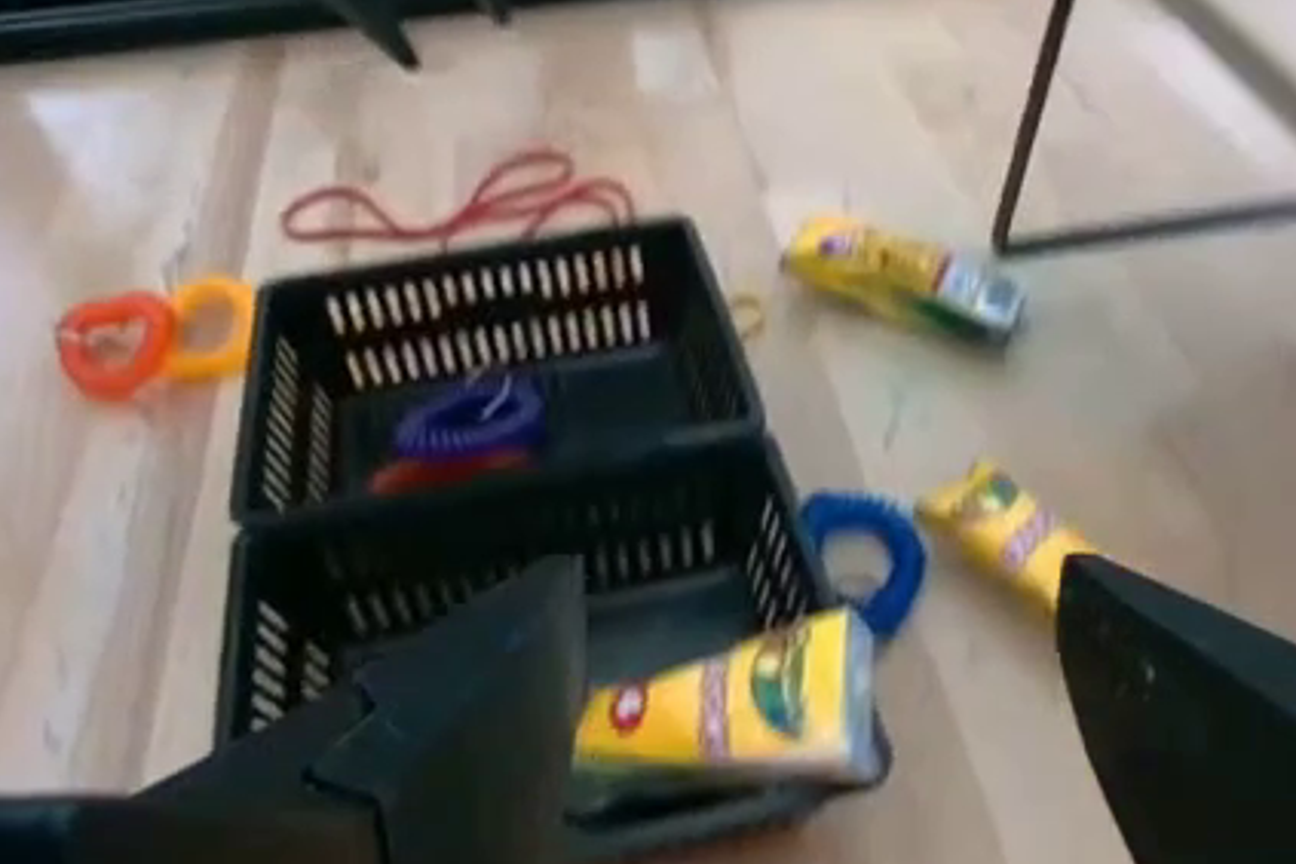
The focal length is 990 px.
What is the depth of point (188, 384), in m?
0.389
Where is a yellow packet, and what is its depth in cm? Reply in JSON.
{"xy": [985, 513], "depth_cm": 30.9}
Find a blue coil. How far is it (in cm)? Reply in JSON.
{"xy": [844, 513], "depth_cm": 33.6}
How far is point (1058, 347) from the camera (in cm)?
39.6
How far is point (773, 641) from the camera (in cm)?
23.8
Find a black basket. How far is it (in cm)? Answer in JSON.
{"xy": [583, 310], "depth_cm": 38.1}
